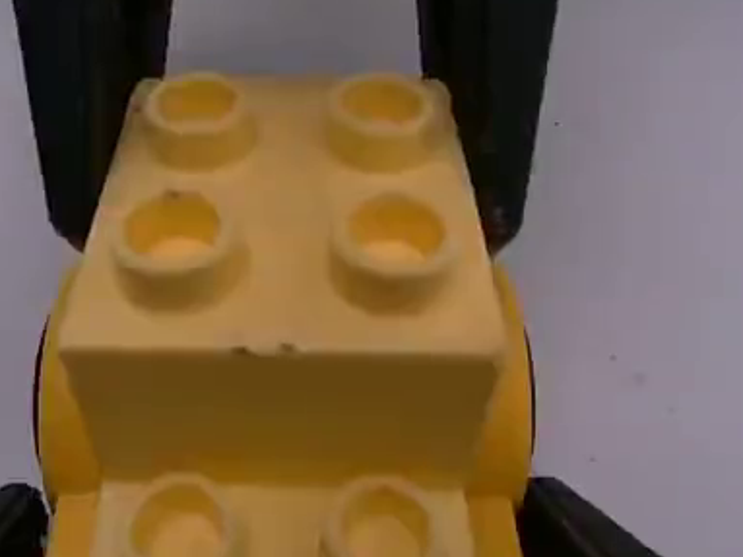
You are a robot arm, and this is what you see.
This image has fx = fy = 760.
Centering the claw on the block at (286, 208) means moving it 0.000 m right and 0.046 m up.
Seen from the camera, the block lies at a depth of 0.067 m.
